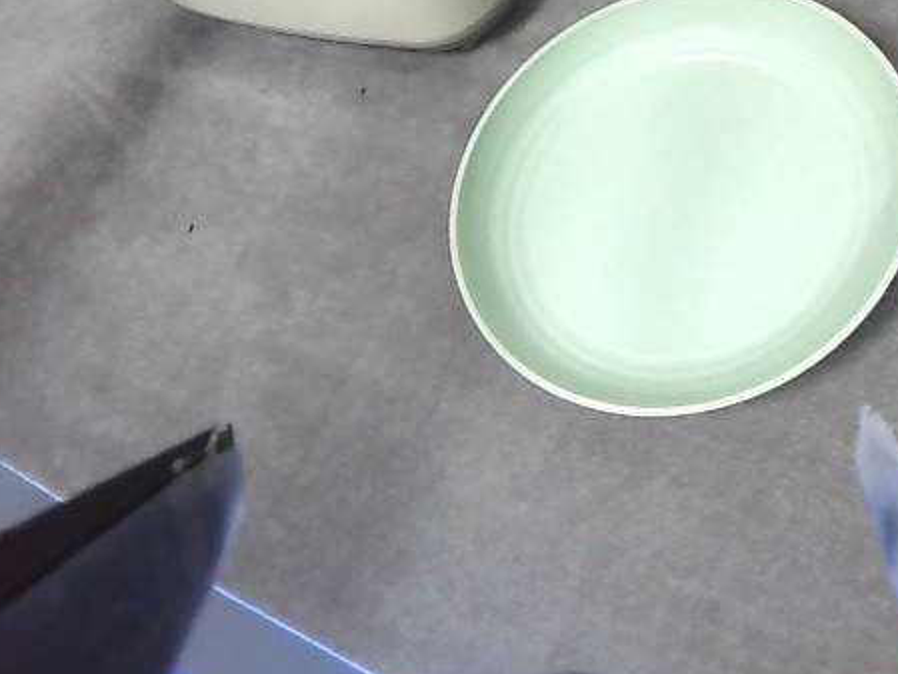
estimated depth of the plate @ (x=685, y=207) - 39 centimetres
the plate @ (x=685, y=207) est. width - 20 centimetres
